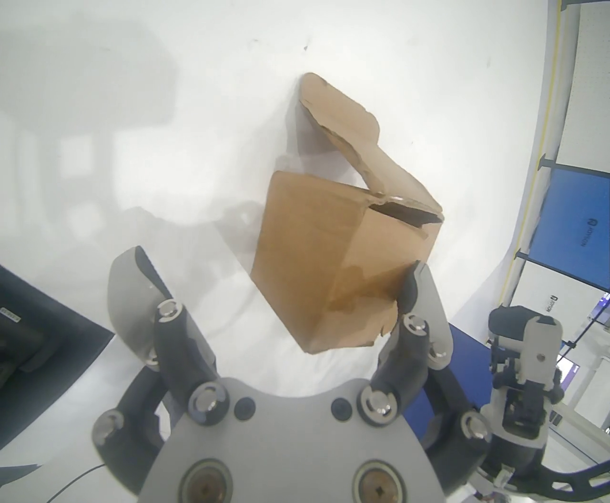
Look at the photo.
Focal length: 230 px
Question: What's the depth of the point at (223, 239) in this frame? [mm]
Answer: Approx. 154 mm.

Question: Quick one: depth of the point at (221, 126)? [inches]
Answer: Approx. 4.9 in.

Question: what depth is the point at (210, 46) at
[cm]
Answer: Approx. 10.7 cm.

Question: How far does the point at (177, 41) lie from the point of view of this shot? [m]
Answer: Approx. 0.100 m.

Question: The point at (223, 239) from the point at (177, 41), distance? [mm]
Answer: Approx. 106 mm.

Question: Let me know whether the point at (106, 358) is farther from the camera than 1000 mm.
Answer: No.

